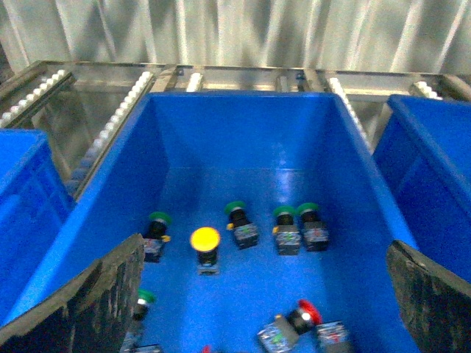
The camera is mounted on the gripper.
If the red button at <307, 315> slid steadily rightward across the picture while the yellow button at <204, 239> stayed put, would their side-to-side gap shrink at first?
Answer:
No.
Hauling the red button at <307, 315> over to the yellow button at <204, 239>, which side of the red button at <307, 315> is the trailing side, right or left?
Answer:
Right.
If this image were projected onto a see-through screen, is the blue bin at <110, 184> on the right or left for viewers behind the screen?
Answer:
Right.
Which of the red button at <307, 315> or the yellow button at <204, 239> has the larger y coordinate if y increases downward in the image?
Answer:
The red button.
